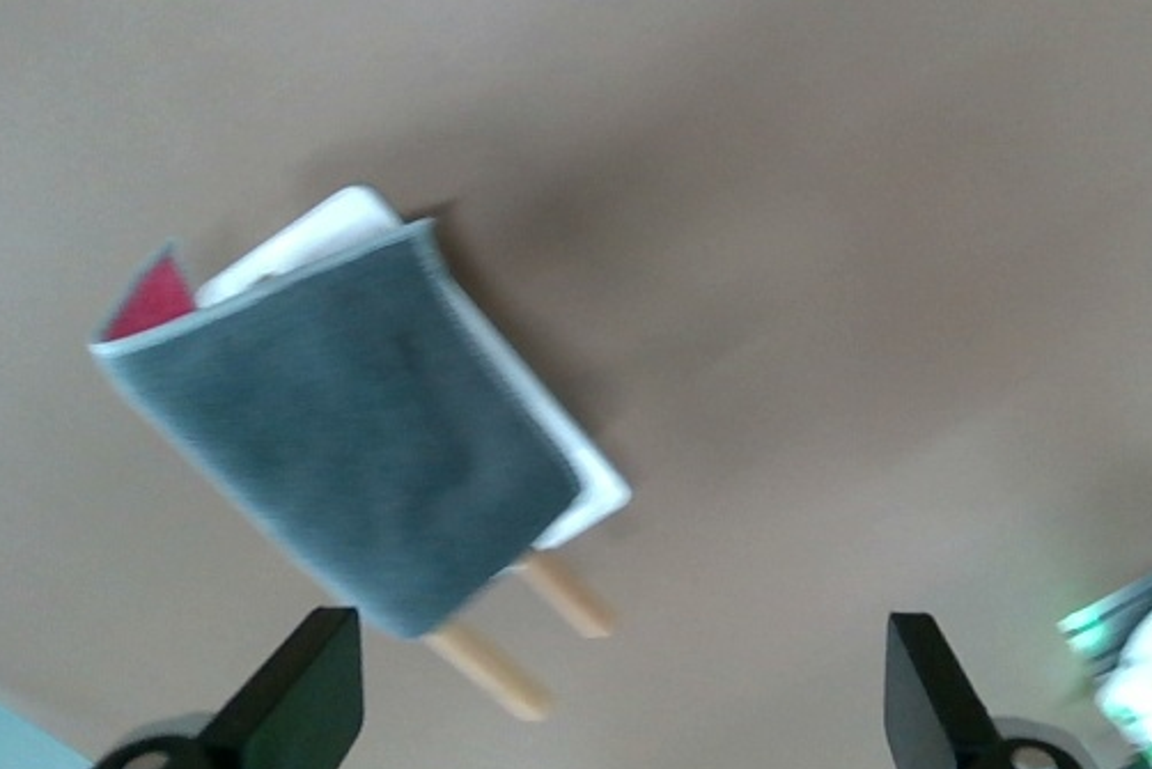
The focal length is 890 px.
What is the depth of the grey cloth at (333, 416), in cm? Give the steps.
Physical size: about 16.1 cm
Opposite edges: (259, 285), (447, 614)
Size in pixels = sqrt((447 - 259)^2 + (614 - 285)^2) = 379 px
Distance from the camera = focal length * physical size / size in pixels = 890 * 16.1 / 379 = 37.8 cm
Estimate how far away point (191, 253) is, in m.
0.442
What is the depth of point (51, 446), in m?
0.473
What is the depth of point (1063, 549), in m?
0.611
